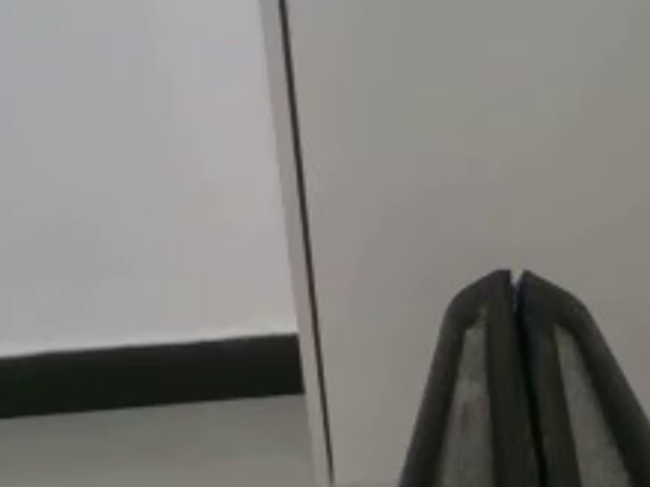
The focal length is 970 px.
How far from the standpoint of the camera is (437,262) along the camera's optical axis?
0.506 metres

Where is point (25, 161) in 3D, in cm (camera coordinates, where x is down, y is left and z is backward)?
(-5.8, 21.7, -75.2)

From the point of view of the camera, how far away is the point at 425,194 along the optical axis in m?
0.484

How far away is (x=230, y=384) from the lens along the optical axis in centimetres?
86.1

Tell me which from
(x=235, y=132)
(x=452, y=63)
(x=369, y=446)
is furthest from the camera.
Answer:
(x=235, y=132)

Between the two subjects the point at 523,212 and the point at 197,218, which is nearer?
the point at 523,212

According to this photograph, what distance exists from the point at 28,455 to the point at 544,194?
1.764ft

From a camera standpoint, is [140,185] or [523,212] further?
[140,185]

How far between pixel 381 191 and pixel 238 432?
16.37 inches

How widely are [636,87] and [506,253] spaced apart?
0.351 ft

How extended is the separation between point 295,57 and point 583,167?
0.508 feet

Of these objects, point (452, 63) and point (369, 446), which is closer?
point (452, 63)

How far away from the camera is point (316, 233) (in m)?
0.488

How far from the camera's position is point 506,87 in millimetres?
455

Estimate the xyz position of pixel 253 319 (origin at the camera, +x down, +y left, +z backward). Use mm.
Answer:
(65, 58, -837)

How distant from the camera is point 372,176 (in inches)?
18.65

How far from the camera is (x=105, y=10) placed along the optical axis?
694 mm

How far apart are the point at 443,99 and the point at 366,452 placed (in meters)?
0.230

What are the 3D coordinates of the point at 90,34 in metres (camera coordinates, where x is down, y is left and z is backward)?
(-0.140, 0.156, -0.701)

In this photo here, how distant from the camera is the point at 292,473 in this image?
2.610 feet

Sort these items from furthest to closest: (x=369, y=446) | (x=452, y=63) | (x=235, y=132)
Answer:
(x=235, y=132), (x=369, y=446), (x=452, y=63)

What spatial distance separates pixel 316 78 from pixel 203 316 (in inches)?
16.65

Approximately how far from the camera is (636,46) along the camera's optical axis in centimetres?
45.0
